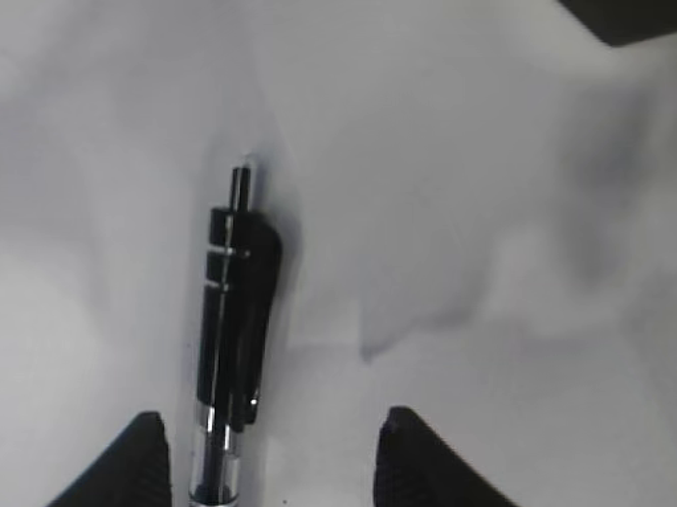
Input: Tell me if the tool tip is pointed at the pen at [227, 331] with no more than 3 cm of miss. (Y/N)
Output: Y.
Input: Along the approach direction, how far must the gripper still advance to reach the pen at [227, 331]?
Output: 2 cm.
